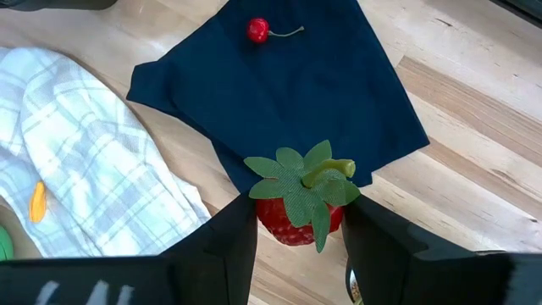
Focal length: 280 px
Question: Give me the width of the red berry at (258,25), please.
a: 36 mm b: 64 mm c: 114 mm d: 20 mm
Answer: d

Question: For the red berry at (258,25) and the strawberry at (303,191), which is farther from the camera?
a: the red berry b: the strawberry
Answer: a

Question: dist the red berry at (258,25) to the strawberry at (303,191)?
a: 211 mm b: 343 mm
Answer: a

